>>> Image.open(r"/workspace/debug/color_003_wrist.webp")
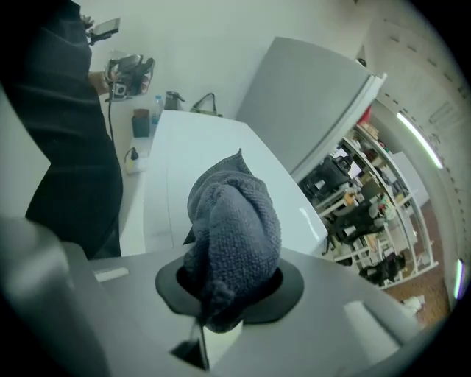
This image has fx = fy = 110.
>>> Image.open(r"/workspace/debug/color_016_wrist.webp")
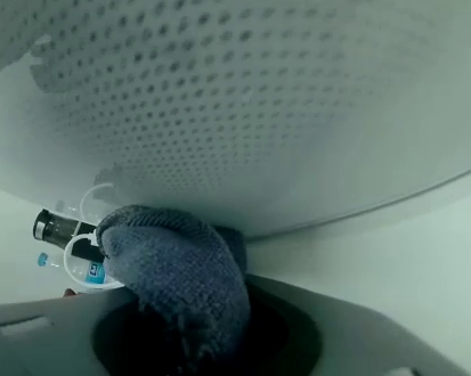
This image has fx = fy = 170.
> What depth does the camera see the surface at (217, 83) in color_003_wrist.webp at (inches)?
20.5 inches
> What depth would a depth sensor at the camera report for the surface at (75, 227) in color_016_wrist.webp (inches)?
11.0 inches
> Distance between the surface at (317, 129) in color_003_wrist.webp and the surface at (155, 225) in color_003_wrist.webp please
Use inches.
22.9 inches
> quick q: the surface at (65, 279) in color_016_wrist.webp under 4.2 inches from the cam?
Nope
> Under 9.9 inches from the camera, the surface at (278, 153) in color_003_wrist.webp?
Nope
